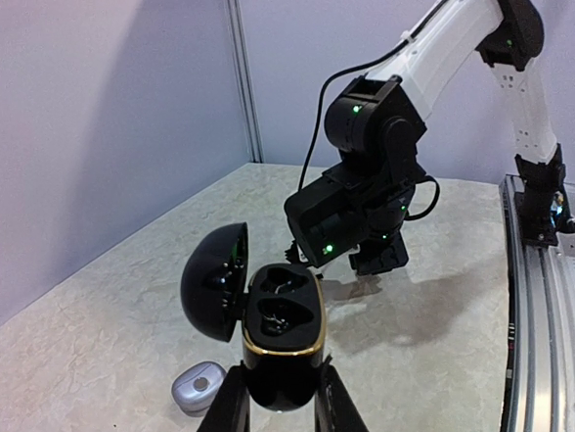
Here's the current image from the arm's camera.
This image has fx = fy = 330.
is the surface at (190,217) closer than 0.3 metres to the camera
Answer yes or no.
no

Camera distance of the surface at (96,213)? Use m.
~0.603 metres

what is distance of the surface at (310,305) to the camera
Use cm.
~9.1 centimetres

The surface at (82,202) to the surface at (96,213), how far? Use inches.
~1.5 inches

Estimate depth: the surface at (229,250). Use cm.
~9.2 centimetres

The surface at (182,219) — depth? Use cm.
~70.0 centimetres

